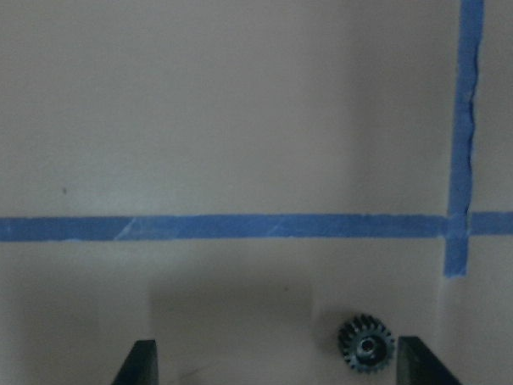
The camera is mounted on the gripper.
Q: whats the distance to the small black bearing gear from the gripper fingers
Measure in millimetres. Number only.
A: 40
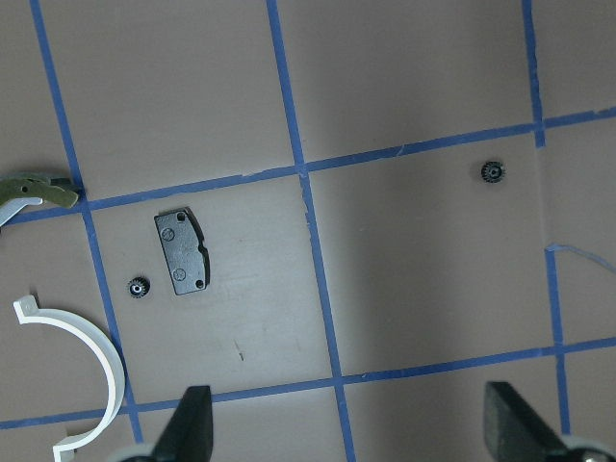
Q: whats the distance to the small black bearing gear at (x=493, y=170) from the gripper fingers
Measure in millimetres. Number only.
A: 356
